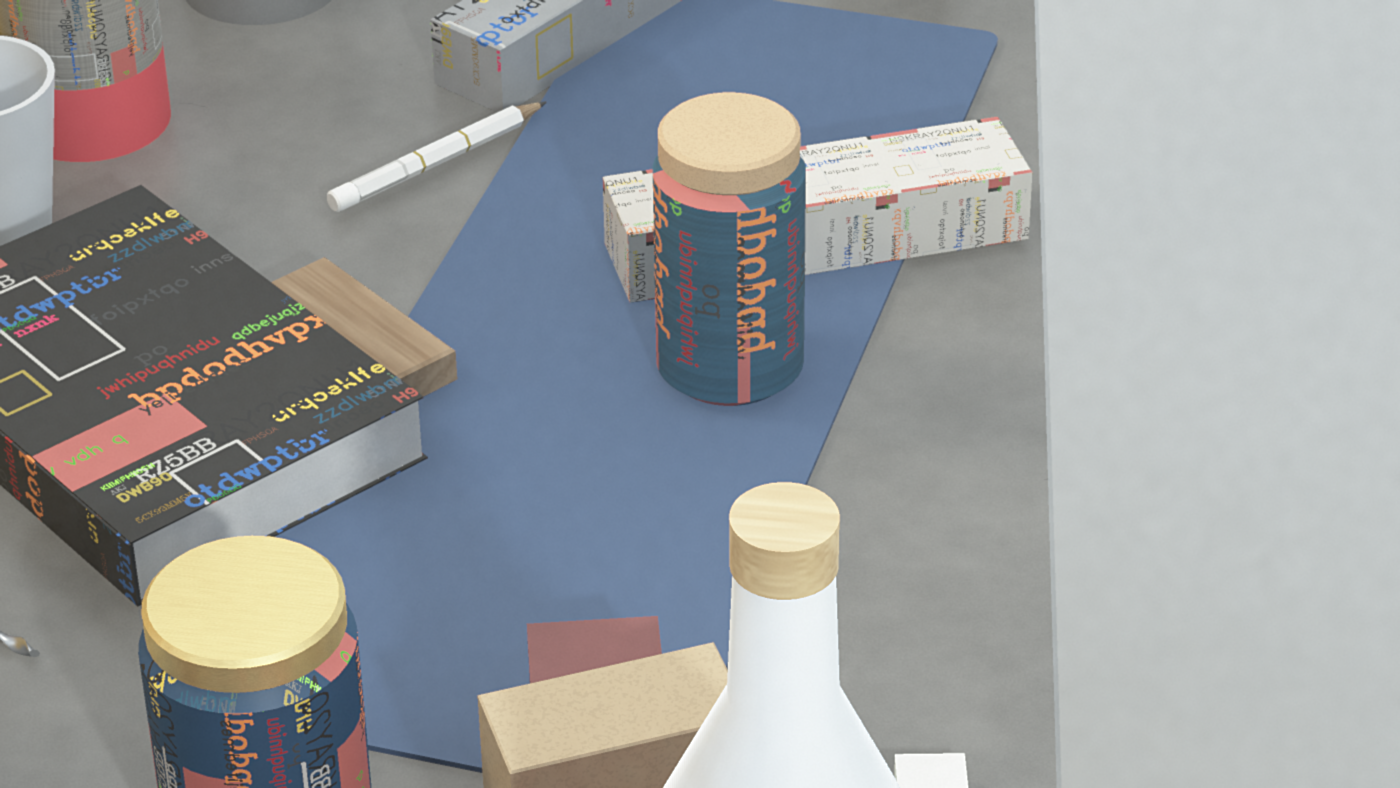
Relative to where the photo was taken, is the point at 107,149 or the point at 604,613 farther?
the point at 107,149

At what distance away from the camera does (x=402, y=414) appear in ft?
4.663

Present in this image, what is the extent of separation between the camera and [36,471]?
139.2cm

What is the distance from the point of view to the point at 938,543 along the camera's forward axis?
4.588 feet

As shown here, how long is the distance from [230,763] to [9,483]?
0.269m

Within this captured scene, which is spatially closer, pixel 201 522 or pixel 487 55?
pixel 201 522

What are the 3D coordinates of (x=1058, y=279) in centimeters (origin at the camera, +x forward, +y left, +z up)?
(312.5, -32.5, 10.4)

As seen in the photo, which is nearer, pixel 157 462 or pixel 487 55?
pixel 157 462

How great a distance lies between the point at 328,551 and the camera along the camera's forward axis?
1.394 metres

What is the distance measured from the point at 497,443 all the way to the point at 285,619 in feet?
0.884

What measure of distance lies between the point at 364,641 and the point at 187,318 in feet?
0.641

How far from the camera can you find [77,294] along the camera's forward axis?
58.35 inches

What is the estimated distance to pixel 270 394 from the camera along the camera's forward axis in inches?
56.05

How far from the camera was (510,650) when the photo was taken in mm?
1344

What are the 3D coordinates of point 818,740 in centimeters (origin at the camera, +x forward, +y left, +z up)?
(96.6, -3.3, -9.7)

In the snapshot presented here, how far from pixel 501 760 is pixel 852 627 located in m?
0.231

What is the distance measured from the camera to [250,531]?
1.393m
